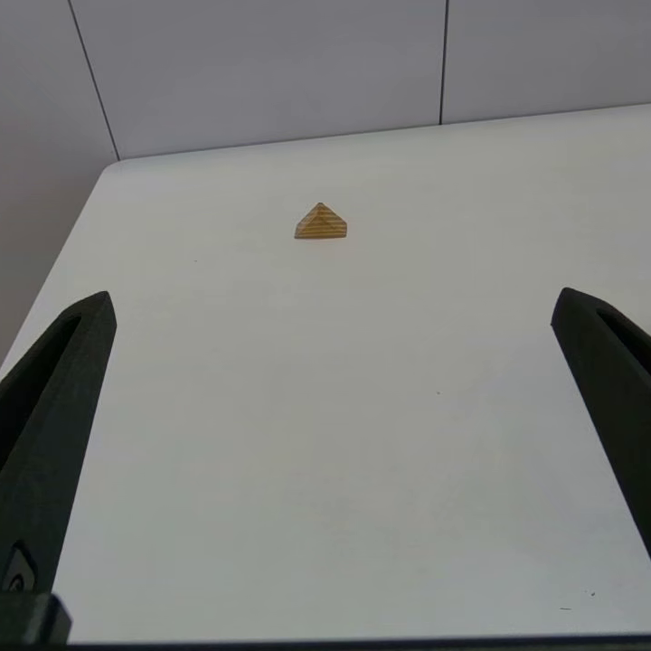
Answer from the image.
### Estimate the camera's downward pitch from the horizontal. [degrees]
~41°

